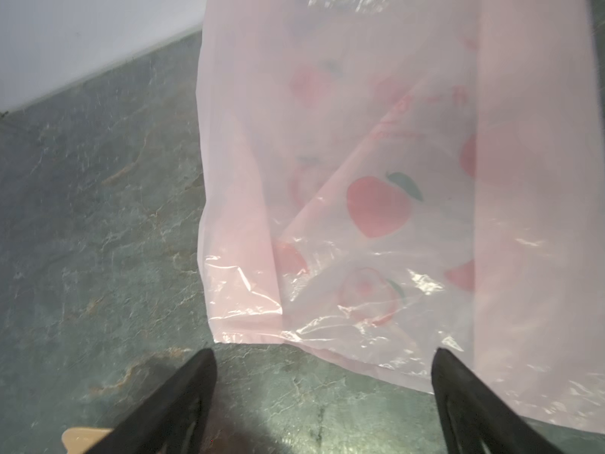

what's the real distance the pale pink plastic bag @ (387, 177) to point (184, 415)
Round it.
approx. 21 cm

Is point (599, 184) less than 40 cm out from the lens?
yep

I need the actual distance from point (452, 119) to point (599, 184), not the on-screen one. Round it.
approx. 11 cm

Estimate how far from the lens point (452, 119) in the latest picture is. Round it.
approx. 22 cm

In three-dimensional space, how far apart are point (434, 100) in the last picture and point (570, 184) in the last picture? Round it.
approx. 12 cm

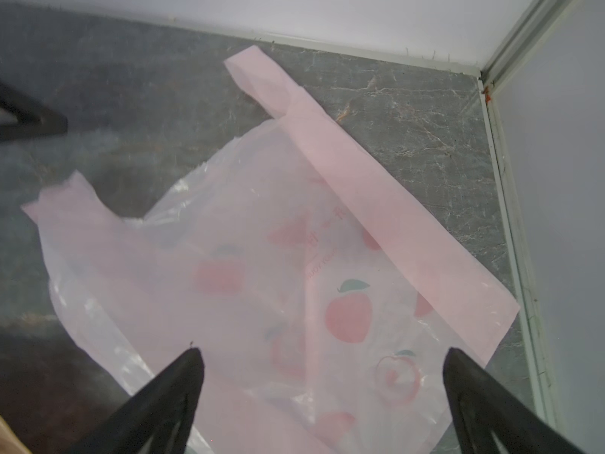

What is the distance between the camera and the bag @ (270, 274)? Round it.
approx. 29 cm

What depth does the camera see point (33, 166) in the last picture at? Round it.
approx. 33 cm

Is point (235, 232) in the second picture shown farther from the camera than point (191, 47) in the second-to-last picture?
nope

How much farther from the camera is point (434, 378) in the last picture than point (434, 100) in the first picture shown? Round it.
4 cm

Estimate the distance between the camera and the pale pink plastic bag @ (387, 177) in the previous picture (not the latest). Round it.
approx. 23 cm

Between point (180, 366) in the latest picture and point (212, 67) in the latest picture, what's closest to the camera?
point (180, 366) in the latest picture

